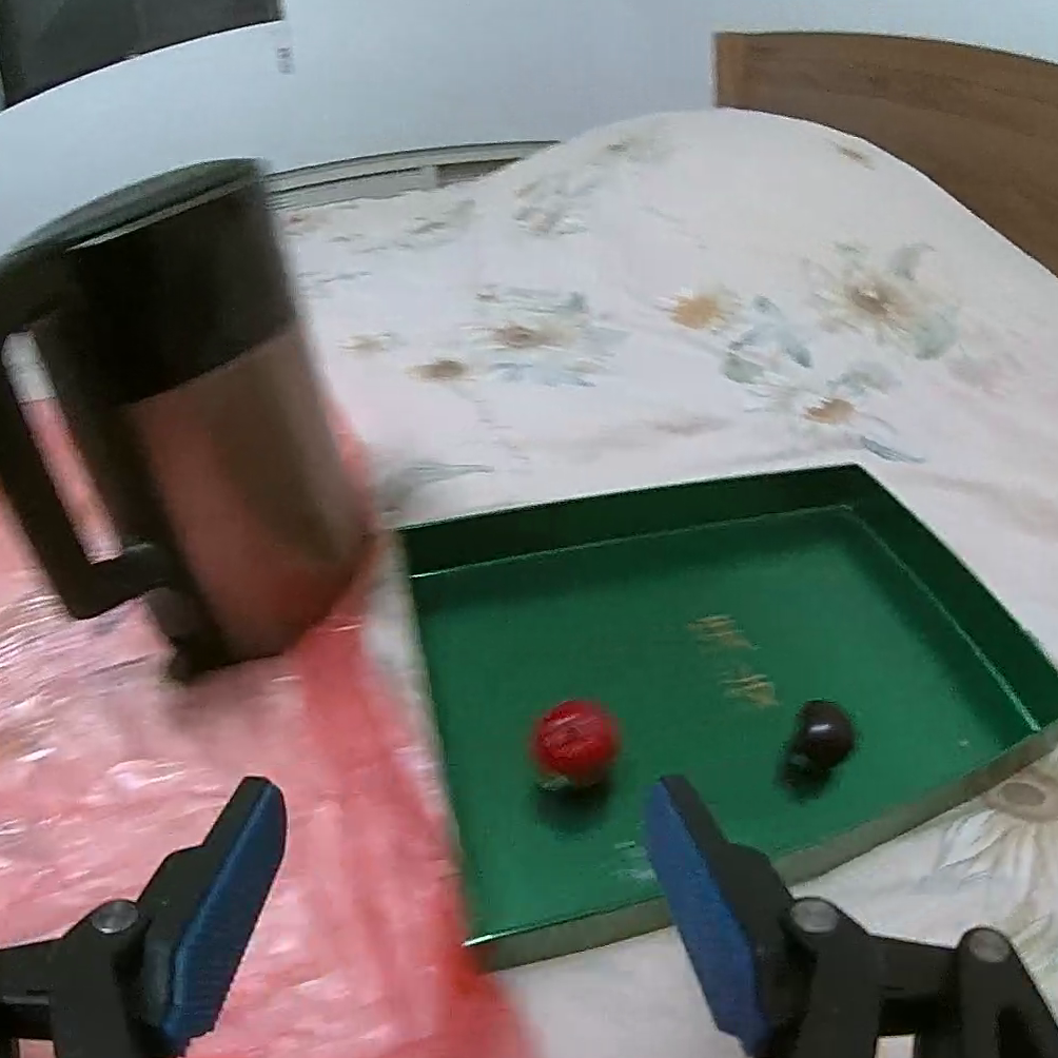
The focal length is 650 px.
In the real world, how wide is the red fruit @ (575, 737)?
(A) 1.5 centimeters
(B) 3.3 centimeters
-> B
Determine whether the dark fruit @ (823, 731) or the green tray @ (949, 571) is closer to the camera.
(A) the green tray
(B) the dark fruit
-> B
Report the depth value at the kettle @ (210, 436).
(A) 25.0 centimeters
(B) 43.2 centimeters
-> A
